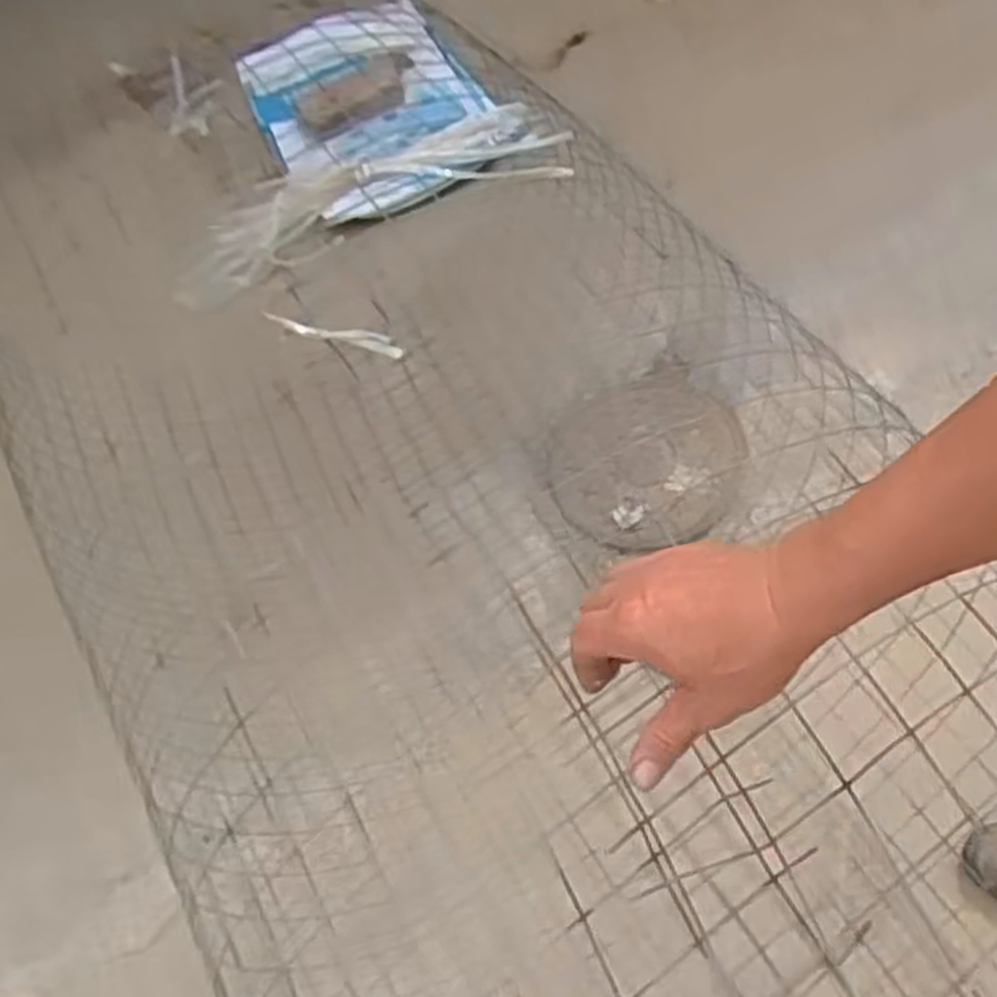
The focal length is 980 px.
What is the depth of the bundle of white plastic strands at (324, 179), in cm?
88.7
